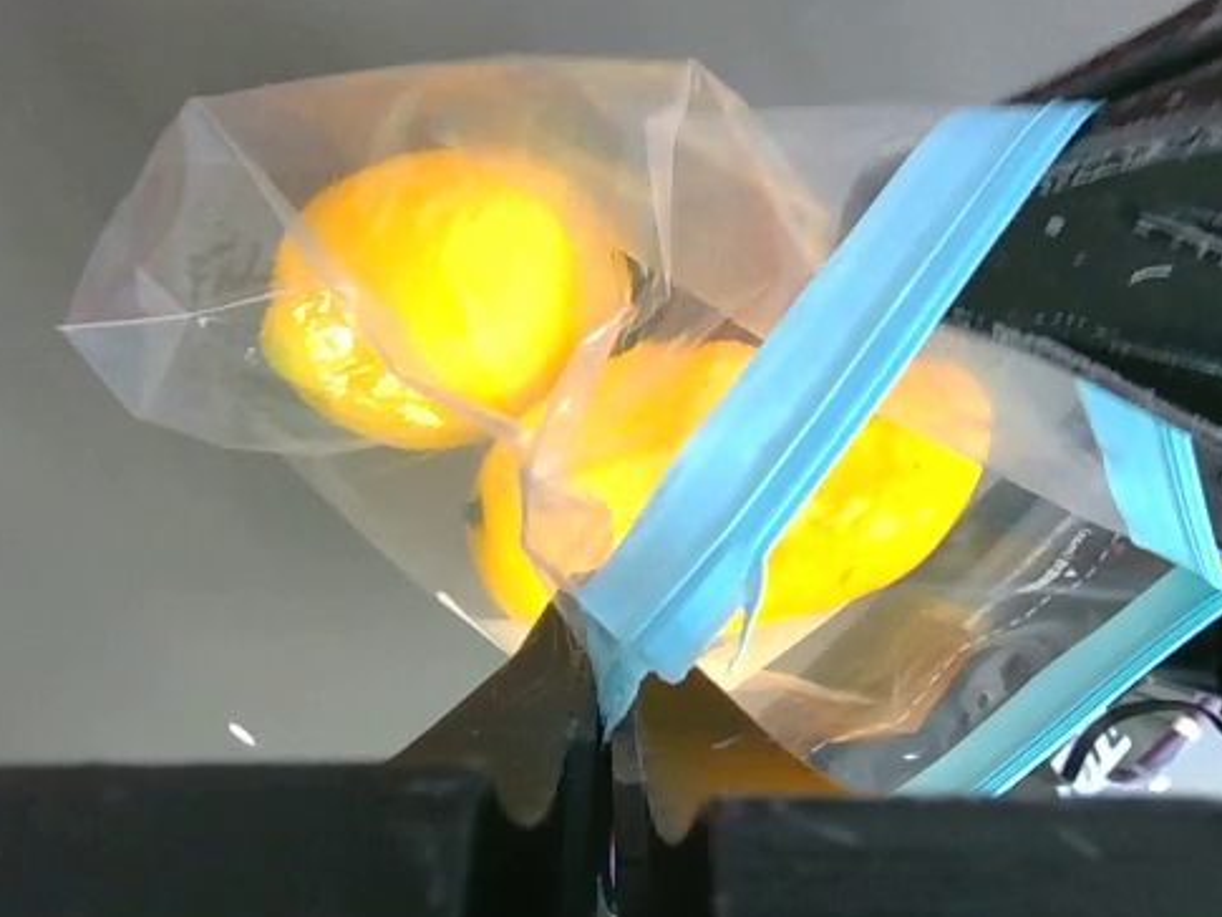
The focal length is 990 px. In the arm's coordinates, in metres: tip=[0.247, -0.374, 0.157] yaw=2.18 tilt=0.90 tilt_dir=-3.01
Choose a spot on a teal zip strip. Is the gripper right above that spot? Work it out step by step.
Teal zip strip: pixel (684, 570)
Going straight down, the gripper lands at: (361, 497)
Error right in the picture: about -0.016 m (measured in the arm's xy plane; from this camera angle, the point appears right of the landing spot)
Error up in the picture: about 0.014 m (measured in the arm's xy plane; from this camera angle, the point appears below the landing spot)
Picture right, in the arm's axes = (cos(yaw), sin(yaw)) = (cos(2.18), sin(2.18)) = (-0.572, 0.820)
Picture up, in the arm's axes = (-sin(yaw), cos(yaw)) = (-0.820, -0.572)
Move = error right * picture right + error up * picture up = -0.016 * (-0.572, 0.820) + 0.014 * (-0.820, -0.572) = (-0.002, -0.021) m
Target = tip + move = (0.247, -0.374) + (-0.002, -0.021) = (0.245, -0.395) m
Length of the move = sqrt((-0.002)^2 + (-0.021)^2) = 0.021 m
Lined up (within 0.02 m)? 0.021 >= 0.02, so no
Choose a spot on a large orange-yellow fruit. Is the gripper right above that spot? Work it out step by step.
Large orange-yellow fruit: pixel (411, 227)
Going straight down, the gripper lands at: (361, 497)
Error right in the picture: about -0.008 m (measured in the arm's xy plane; from this camera angle, the point appears right of the landing spot)
Error up in the picture: about 0.063 m
Picture right, in the arm's axes = (cos(yaw), sin(yaw)) = (cos(2.18), sin(2.18)) = (-0.572, 0.820)
Picture up, in the arm's axes = (-sin(yaw), cos(yaw)) = (-0.820, -0.572)
Move = error right * picture right + error up * picture up = -0.008 * (-0.572, 0.820) + 0.063 * (-0.820, -0.572) = (-0.047, -0.043) m
Target = tip + move = (0.247, -0.374) + (-0.047, -0.043) = (0.200, -0.417) m
Length of the move = sqrt((-0.047)^2 + (-0.043)^2) = 0.064 m
Lined up (within 0.02 m)? 0.064 >= 0.02, so no
